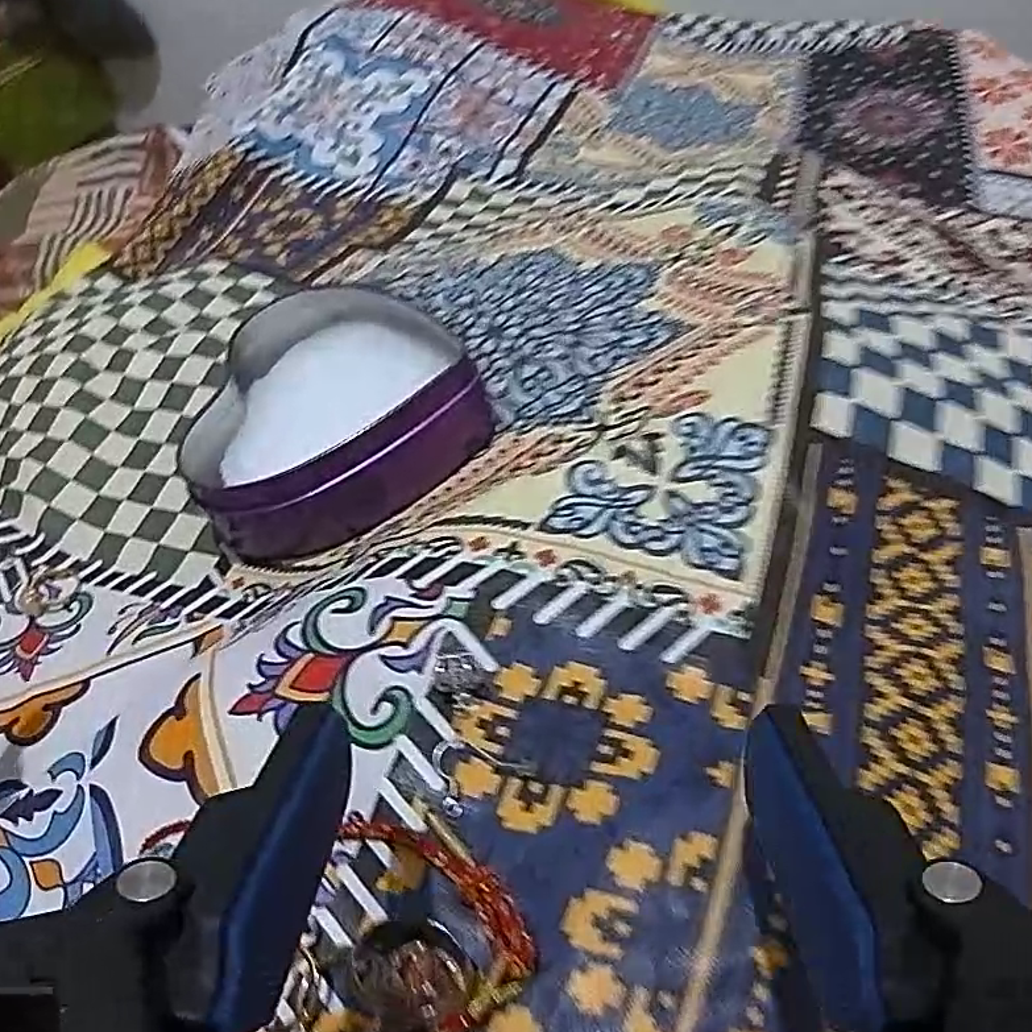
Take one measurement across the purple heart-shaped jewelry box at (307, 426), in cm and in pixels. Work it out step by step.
Real span ≈ 9.5 cm
Endpoints: (197, 501), (447, 332)
Span in pixels = √((447 - 197)² + (501 - 332)²) = 302 px
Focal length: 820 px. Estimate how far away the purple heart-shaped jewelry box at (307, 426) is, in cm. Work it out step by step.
Distance = focal length × real span / span in pixels = 820 × 9.5 / 302 = 25.8 cm
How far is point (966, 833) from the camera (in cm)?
14.3
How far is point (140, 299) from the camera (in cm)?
35.7
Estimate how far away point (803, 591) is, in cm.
18.8
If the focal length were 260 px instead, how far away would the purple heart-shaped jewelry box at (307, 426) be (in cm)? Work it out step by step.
Distance = focal length × real span / span in pixels = 260 × 9.5 / 302 = 8.2 cm
